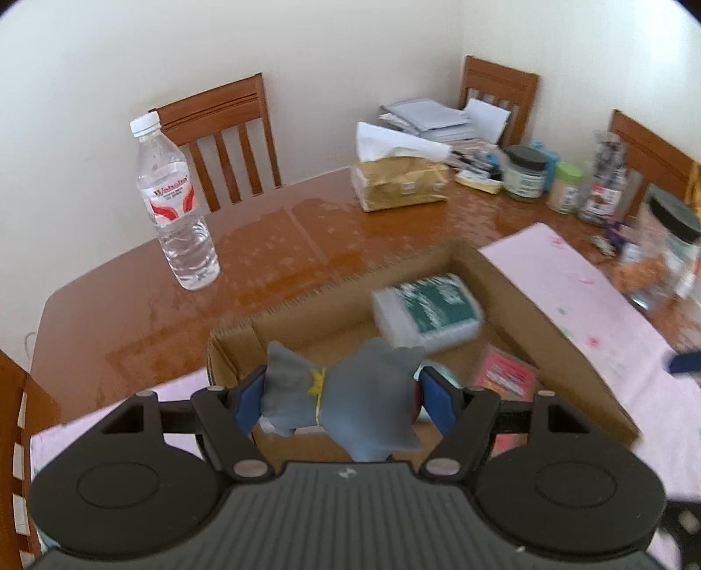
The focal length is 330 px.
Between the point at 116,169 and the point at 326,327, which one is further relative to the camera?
the point at 116,169

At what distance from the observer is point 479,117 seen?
3.614 feet

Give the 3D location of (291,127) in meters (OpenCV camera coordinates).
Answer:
(-0.205, -0.614, 1.079)

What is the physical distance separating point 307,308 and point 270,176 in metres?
0.978

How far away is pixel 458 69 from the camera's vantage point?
1.197 m

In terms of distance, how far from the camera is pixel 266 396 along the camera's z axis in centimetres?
13.3

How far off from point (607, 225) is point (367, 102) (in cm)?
104.6

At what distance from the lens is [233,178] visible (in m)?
1.028

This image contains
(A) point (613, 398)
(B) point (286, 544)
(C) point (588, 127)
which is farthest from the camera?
(C) point (588, 127)

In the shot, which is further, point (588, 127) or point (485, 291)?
point (588, 127)

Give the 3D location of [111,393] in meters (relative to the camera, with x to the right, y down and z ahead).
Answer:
(-0.262, 0.111, 0.283)

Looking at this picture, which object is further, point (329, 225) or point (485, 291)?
point (329, 225)

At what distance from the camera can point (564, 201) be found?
16.83 inches

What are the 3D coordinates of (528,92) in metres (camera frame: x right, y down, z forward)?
(0.680, -0.757, 0.906)

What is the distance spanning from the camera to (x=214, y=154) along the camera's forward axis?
3.125 ft

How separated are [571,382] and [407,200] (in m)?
0.337

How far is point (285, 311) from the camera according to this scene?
260 mm

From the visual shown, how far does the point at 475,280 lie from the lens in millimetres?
297

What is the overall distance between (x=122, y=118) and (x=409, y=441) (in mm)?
1157

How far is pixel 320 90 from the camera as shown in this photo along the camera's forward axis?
103.3 centimetres

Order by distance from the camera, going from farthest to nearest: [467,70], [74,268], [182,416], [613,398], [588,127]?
[467,70]
[74,268]
[588,127]
[613,398]
[182,416]

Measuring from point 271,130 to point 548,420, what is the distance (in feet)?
3.939

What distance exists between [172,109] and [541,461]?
3.626ft
